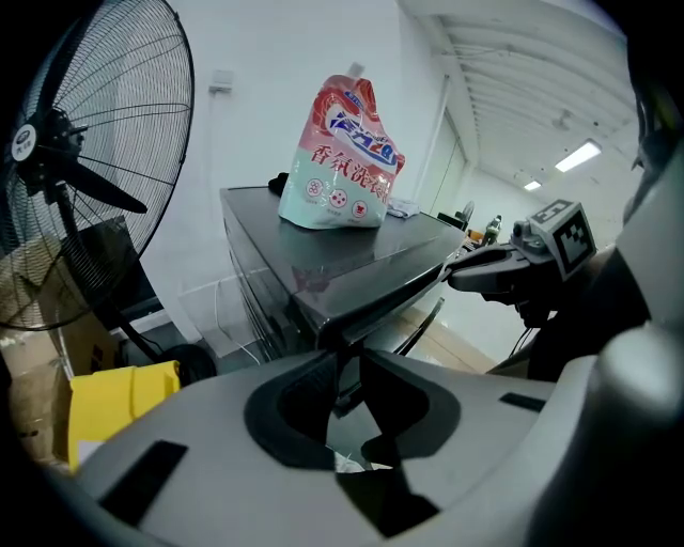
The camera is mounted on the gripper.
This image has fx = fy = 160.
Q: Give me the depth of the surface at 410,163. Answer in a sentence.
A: That's 1423 mm.
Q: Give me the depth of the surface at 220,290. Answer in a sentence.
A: That's 549 mm.
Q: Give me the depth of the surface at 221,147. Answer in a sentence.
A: That's 434 mm.
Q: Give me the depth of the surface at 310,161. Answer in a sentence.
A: That's 183 mm.
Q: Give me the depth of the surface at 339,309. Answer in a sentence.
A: That's 124 mm.
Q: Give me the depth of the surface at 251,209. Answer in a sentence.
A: That's 244 mm.
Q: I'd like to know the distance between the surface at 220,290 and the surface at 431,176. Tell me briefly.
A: ~3003 mm
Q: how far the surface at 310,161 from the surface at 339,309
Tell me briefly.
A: Just about 188 mm.
